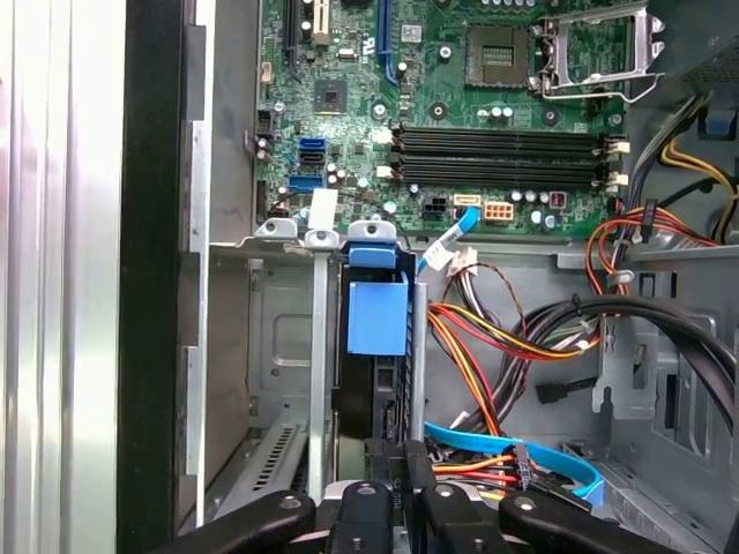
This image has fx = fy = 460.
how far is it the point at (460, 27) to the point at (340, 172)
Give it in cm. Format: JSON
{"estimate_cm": 13.0}
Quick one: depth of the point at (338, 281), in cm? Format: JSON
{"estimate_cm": 17.2}
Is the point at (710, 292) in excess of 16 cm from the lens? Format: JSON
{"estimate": true}
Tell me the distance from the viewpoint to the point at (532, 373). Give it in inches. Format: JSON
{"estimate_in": 12.9}
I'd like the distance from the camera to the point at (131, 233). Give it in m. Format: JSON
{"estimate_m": 0.150}
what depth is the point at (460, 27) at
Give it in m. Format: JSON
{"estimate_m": 0.307}
